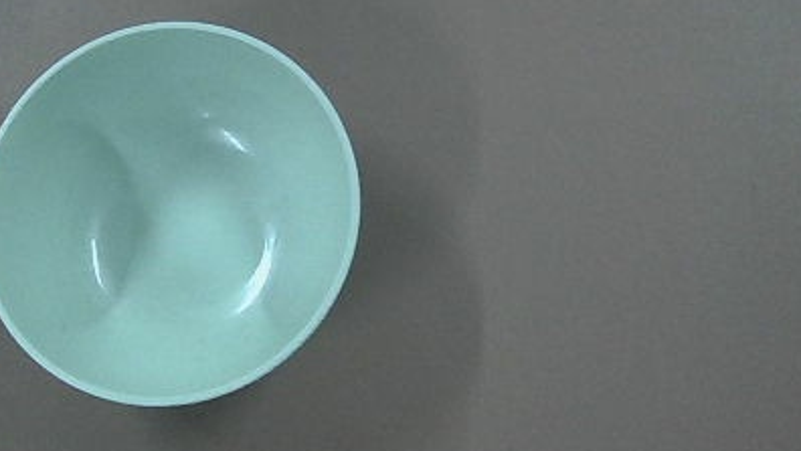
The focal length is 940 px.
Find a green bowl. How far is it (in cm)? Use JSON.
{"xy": [166, 197], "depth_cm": 37.1}
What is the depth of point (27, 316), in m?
0.33
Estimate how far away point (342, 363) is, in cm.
35.7
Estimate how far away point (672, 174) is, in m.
0.35
